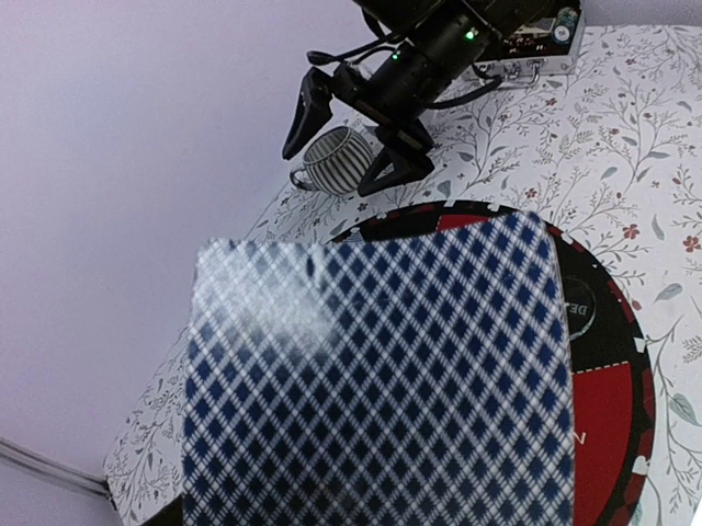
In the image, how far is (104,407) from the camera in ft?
1.69

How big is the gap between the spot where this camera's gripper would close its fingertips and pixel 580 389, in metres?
0.23

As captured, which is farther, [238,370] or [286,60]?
[286,60]

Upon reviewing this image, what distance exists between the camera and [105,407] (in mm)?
518

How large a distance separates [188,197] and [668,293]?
0.65m

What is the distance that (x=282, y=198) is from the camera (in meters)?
0.67

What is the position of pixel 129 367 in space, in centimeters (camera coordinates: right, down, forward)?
(-37.1, 18.7, 54.6)

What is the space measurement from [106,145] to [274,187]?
320 millimetres

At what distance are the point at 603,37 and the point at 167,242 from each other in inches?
32.26

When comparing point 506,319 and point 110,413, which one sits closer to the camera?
point 506,319

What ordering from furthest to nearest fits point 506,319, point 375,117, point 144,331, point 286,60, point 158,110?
point 286,60
point 144,331
point 158,110
point 375,117
point 506,319

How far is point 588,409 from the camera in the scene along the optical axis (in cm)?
22.4

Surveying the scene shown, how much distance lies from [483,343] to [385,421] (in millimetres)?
18

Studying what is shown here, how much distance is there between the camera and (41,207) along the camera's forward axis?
416mm

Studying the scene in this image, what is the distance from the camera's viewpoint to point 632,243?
0.28 m

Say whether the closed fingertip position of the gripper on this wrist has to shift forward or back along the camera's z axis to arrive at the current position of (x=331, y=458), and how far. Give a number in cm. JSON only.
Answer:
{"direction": "back", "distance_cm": 4.3}

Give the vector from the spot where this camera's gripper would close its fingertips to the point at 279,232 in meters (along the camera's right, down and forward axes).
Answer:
(-0.113, -0.093, 0.515)

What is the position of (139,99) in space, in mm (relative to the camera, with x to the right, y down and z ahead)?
(-327, -250, 490)

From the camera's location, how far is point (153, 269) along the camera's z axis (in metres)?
0.56

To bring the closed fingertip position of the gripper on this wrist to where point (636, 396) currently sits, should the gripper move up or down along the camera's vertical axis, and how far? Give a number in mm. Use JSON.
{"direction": "down", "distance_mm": 50}

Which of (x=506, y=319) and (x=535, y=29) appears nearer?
(x=506, y=319)

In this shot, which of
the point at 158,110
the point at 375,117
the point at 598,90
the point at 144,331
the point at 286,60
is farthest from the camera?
the point at 286,60

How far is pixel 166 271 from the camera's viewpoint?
0.57 m

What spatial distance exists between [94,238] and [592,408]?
64.1 cm

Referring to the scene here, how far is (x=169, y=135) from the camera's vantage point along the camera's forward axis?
53.6 cm

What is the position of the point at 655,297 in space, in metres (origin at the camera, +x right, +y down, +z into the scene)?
(0.256, 0.033, 0.237)

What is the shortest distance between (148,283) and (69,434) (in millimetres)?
315
